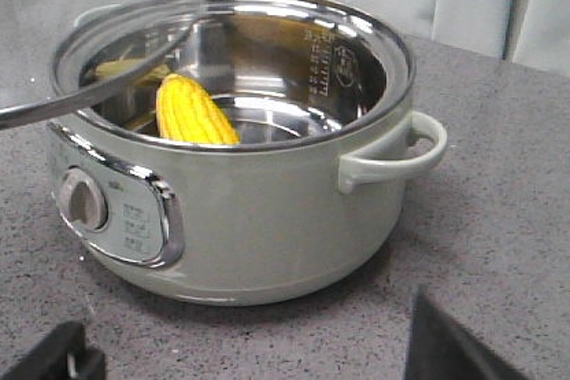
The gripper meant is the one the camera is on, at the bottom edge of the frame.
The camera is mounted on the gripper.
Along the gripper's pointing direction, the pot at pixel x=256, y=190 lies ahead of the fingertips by 243 millimetres.
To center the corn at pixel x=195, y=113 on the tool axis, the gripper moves 35 millimetres to the left and 49 millimetres down.
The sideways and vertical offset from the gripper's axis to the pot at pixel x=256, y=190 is 5 millimetres to the right and 62 millimetres down.
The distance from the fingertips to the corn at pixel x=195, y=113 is 359 millimetres.
